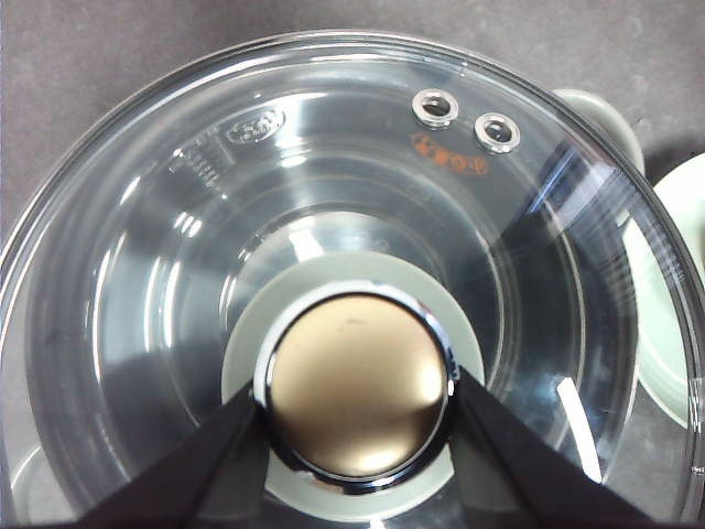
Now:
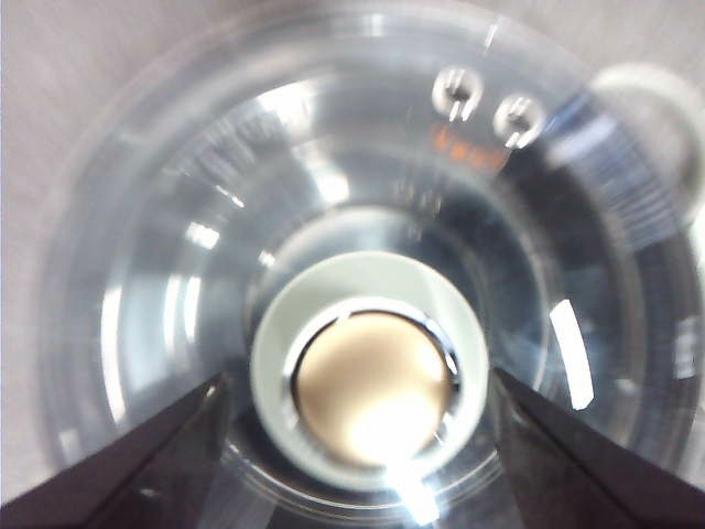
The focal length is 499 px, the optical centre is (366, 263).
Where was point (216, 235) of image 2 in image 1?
[199, 225]
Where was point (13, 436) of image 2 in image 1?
out of view
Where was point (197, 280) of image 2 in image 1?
[178, 268]
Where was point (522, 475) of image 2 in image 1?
on the gripper
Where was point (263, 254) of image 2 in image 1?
[242, 247]
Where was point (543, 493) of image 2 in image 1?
on the gripper
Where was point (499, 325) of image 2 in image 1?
hidden
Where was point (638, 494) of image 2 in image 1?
on the gripper
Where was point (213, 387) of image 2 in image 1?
on the gripper
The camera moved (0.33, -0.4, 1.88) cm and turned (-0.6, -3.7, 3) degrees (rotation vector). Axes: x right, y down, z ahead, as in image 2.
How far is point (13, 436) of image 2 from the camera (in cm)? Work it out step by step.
In image 1: out of view, so can't triangulate
Estimated depth ≈ 32.5 cm
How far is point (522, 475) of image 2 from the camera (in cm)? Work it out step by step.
In image 1: it moves with the camera, so can't triangulate
Estimated depth ≈ 10.5 cm
